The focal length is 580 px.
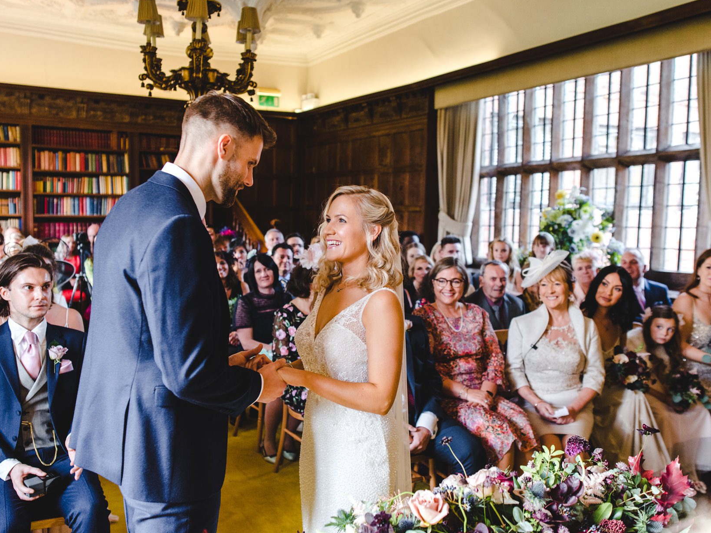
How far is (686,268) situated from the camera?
621 cm

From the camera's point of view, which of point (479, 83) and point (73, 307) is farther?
point (479, 83)

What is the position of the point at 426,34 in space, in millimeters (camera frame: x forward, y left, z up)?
(8194, -1003, 3281)

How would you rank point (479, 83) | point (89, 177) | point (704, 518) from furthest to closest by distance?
point (89, 177) → point (479, 83) → point (704, 518)

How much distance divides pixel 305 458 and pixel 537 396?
1.92 m

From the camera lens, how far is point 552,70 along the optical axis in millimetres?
6335

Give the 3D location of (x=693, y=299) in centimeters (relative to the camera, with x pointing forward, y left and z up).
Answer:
(411, -236, -23)

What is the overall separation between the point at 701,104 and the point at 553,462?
206 inches

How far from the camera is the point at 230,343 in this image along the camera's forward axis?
4509 millimetres

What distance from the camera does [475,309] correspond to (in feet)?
11.6

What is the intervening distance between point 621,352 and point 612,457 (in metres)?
0.64

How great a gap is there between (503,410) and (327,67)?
843 centimetres

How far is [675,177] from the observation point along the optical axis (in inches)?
248

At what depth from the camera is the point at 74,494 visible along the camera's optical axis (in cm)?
226

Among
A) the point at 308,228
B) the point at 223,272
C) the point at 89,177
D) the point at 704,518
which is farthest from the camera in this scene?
the point at 308,228

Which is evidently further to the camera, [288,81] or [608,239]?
[288,81]

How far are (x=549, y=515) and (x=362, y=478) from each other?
0.87m

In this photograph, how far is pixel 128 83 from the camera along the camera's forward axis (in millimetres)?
9502

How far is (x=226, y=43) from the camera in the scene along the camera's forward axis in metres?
10.0

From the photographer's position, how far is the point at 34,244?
353cm

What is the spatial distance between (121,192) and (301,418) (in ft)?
23.2

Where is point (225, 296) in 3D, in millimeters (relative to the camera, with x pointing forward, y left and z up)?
(1523, 345, -79)

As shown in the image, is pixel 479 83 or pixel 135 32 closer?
pixel 479 83
